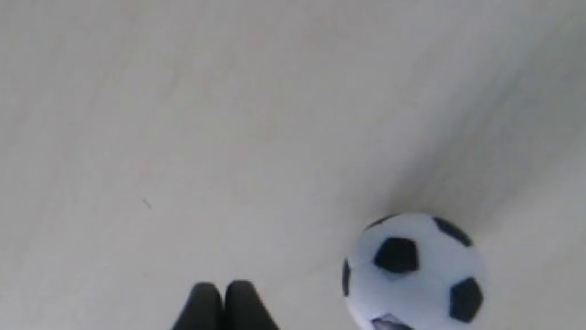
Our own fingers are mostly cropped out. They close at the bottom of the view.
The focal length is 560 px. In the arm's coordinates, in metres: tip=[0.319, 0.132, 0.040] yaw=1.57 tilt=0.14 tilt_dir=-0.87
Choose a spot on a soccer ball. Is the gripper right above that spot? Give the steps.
Soccer ball: pixel (414, 284)
Where the gripper would land: (241, 215)
Offset right in the image ≈ 0.042 m
Offset up in the image ≈ 0.004 m
Image right, in the arm's axes = (cos(yaw), sin(yaw)) = (cos(1.57), sin(1.57)) = (0.001, 1.000)
Image up, in the arm's axes = (-sin(yaw), cos(yaw)) = (-1.000, 0.001)
Move = offset right * image right + offset up * image up = 0.042 * (0.001, 1.000) + 0.004 * (-1.000, 0.001) = (-0.004, 0.042) m
New position = tip + move = (0.319, 0.132) + (-0.004, 0.042) = (0.315, 0.174) m
Distance to move = sqrt((-0.004)^2 + 0.042^2) = 0.042 m
Lined up (within 0.02 m)? 0.042 >= 0.02, so no
